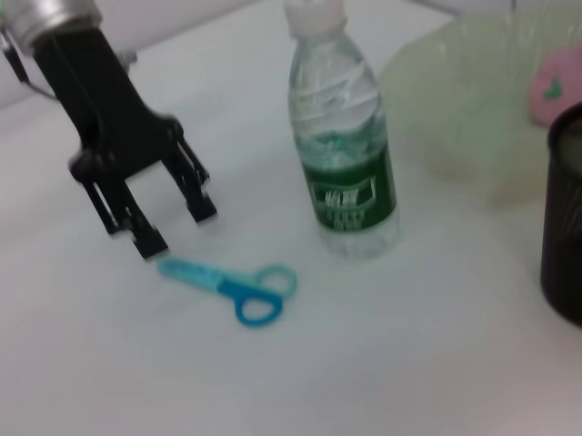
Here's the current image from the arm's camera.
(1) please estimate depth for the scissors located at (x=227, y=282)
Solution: 40.5 centimetres.
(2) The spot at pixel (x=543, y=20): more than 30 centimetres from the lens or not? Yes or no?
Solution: Yes.
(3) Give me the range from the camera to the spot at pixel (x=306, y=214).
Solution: 45.2 centimetres.
